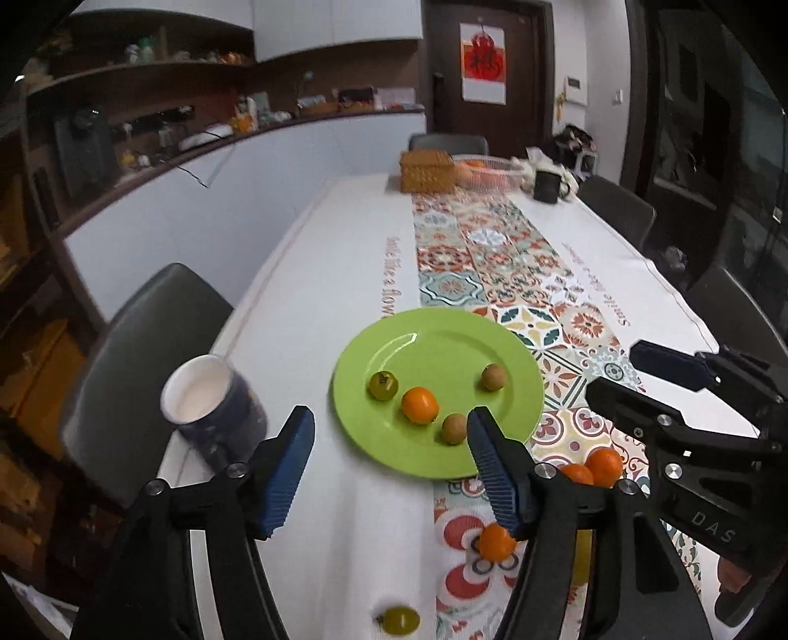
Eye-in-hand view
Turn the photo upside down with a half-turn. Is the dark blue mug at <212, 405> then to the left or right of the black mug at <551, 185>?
right

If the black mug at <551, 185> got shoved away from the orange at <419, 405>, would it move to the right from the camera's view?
yes

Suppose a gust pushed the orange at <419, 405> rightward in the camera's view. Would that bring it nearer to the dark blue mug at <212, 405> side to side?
no

